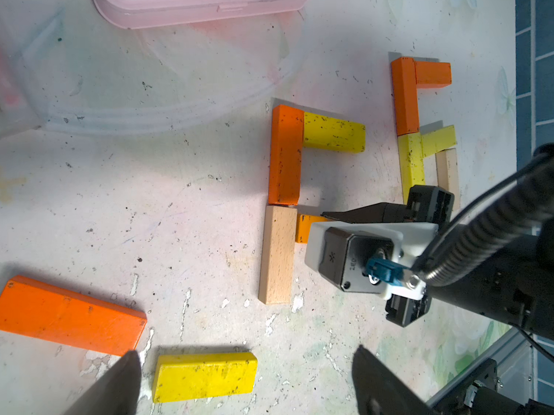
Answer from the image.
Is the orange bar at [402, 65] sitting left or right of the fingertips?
Right.

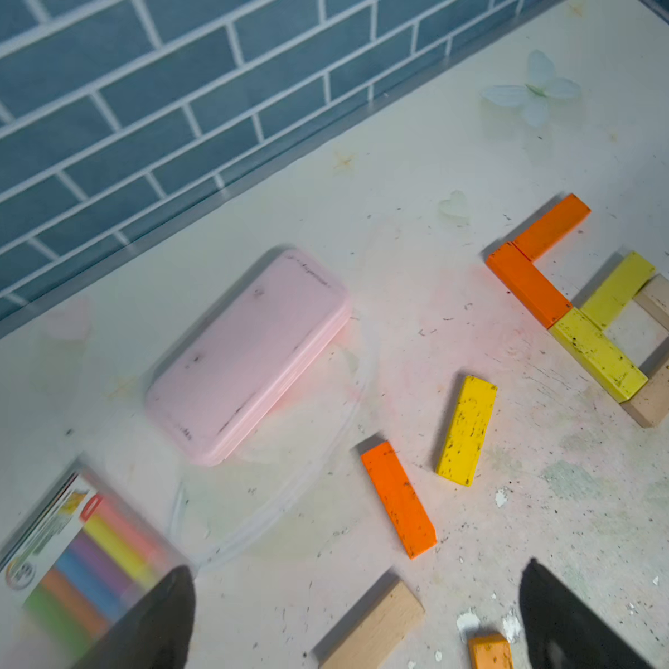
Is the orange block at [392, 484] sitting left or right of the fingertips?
Right.

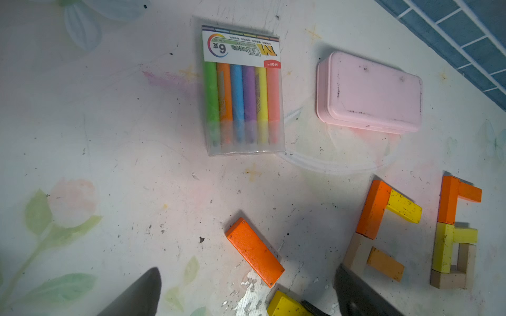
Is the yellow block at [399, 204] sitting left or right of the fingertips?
Right.

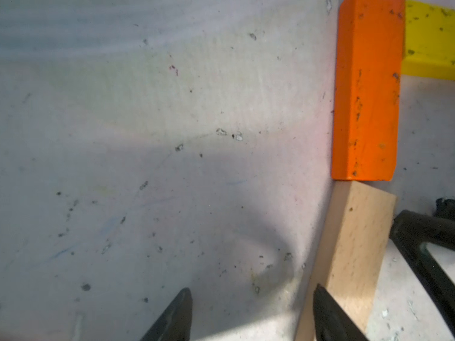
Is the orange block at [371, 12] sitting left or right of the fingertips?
Right.

